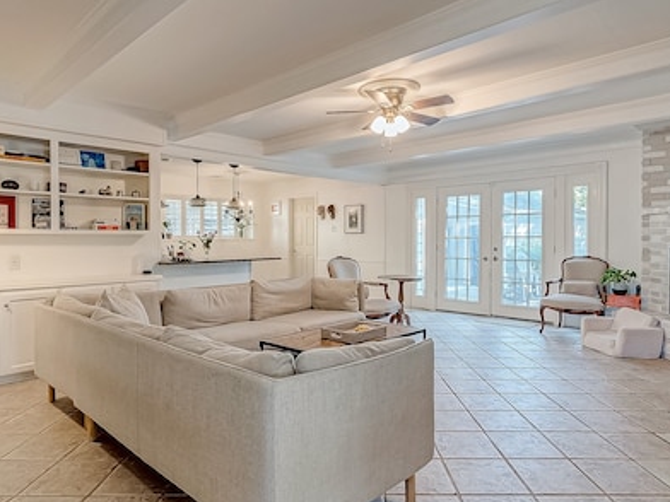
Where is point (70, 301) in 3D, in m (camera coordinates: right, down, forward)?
(-1.84, 0.35, 3.35)

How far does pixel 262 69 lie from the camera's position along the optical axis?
344 centimetres

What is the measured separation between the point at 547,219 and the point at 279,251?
548cm

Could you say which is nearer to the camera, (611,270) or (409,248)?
(611,270)

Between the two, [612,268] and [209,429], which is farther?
[612,268]

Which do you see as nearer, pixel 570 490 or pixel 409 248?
pixel 570 490

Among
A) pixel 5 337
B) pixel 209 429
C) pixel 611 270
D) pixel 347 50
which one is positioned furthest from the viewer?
pixel 611 270

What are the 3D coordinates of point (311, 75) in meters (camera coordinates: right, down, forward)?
(-0.16, -1.26, 3.32)

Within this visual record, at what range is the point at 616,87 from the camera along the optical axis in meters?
3.67

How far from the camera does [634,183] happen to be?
5477 mm

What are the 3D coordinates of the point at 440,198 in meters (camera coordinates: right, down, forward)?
(1.74, -0.86, 7.55)

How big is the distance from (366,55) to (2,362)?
3687mm

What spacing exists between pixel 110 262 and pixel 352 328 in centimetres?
273

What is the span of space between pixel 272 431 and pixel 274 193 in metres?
8.61

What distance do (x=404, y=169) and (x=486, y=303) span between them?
259 centimetres

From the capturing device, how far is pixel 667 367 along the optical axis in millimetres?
4223

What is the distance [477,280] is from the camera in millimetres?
7106

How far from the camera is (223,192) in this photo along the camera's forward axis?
942cm

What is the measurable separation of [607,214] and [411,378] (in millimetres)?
4963

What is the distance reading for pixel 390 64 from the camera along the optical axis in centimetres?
283

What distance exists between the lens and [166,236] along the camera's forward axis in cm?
822

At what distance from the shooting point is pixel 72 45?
3053 mm

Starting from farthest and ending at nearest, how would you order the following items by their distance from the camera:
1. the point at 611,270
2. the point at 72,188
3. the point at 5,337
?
the point at 611,270 > the point at 72,188 > the point at 5,337
